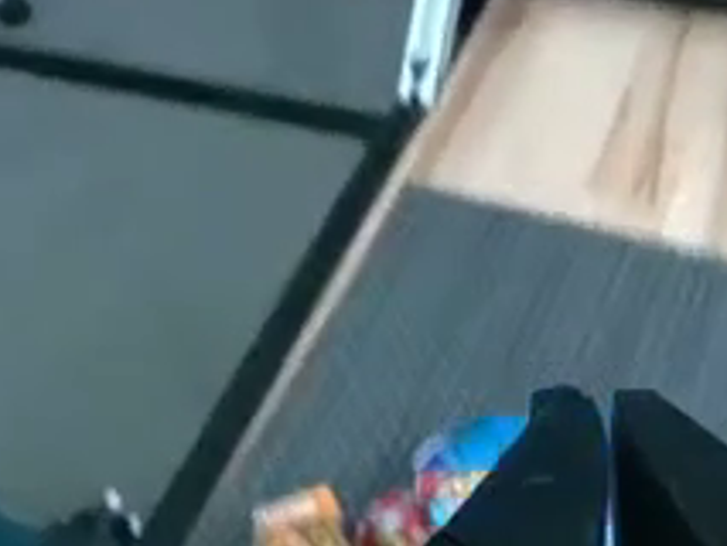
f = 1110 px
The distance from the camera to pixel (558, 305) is 49.9 cm.
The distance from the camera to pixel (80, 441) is 152.0 cm.
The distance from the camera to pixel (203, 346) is 159.3 cm.
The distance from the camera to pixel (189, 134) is 189.6 cm.
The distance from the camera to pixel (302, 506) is 43.9 cm.
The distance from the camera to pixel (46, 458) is 151.3 cm.
